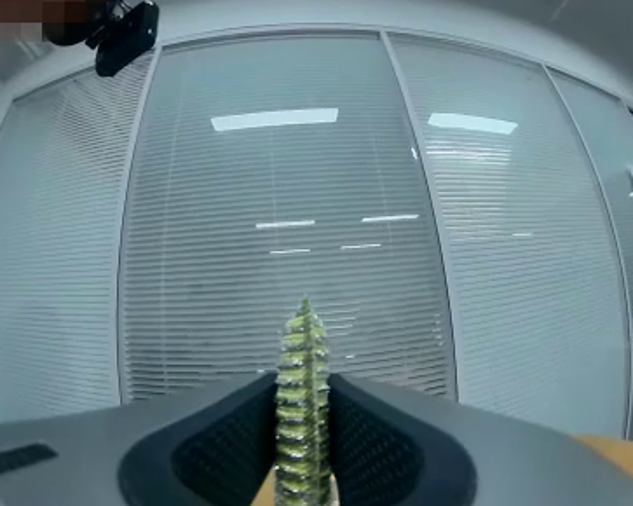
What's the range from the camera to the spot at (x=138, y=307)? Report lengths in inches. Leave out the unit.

29.5

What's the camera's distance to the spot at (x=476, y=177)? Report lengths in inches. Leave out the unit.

35.5

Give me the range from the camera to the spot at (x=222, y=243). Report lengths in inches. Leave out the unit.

31.7

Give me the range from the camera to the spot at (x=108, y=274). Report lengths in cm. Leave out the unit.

75.3

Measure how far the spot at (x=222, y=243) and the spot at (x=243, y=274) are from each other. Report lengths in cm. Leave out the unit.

12.3

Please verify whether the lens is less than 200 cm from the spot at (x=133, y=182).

Yes

